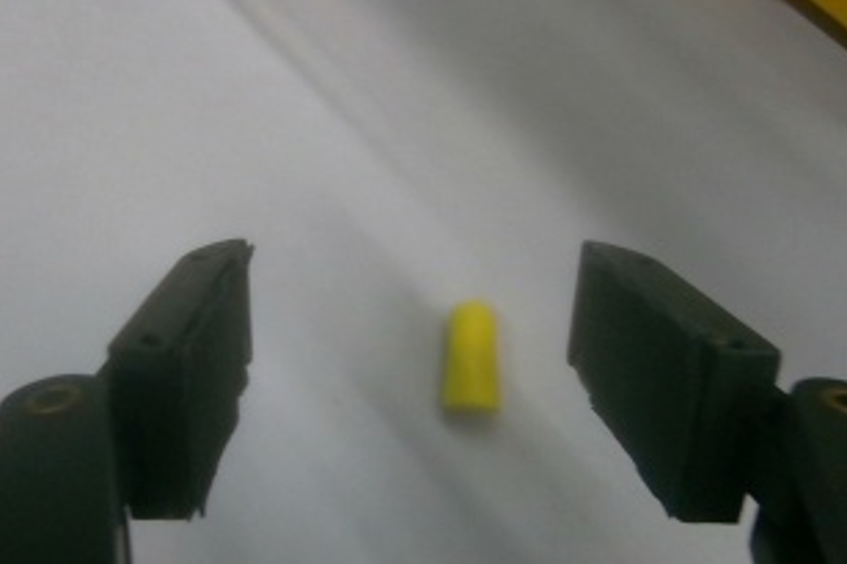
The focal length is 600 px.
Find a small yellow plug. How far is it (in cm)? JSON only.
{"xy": [471, 356], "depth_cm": 13.9}
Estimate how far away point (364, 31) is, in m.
0.168
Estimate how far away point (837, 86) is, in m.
0.164
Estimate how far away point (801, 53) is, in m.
0.167
